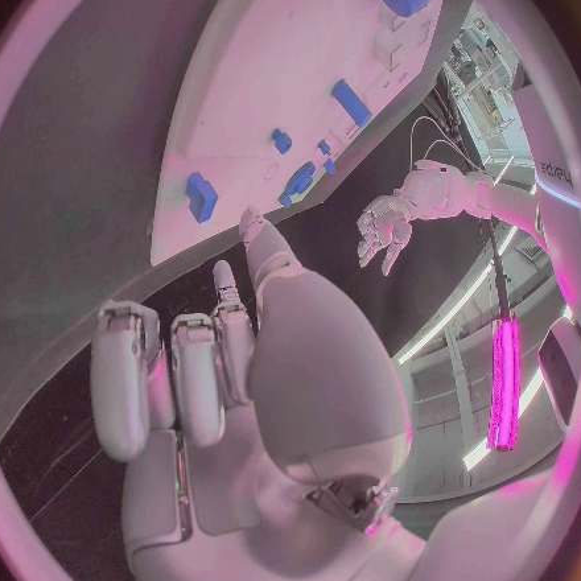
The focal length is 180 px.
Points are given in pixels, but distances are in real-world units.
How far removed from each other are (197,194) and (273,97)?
7.4cm

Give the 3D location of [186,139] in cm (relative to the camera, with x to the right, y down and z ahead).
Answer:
(-5.3, -6.5, 7.1)

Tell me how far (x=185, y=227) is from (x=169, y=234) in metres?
0.02

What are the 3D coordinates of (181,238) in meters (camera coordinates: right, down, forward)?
(-0.112, -0.044, 0.159)

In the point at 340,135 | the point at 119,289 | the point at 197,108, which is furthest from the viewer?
the point at 340,135

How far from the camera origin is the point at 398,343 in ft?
4.01

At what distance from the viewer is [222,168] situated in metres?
0.13

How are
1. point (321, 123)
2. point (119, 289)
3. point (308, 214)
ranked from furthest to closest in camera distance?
point (308, 214) → point (321, 123) → point (119, 289)

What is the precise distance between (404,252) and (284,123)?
1.15m

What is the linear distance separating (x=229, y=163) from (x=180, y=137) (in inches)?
2.50

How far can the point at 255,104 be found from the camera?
8.3 centimetres

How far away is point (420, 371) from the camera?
2419 mm

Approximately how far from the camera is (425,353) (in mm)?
2537

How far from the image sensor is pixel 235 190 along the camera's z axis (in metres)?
0.18

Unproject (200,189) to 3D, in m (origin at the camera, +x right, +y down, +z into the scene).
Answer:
(-0.061, -0.057, 0.105)

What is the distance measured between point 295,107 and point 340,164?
413 millimetres

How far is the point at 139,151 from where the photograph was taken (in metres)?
0.06

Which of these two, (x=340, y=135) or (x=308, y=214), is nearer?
(x=340, y=135)

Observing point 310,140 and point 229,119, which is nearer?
point 229,119

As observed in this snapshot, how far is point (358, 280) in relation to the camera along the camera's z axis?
1.10m

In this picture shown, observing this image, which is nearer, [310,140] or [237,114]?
[237,114]

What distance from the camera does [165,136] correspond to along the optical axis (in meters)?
0.07

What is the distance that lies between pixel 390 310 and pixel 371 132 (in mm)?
1000
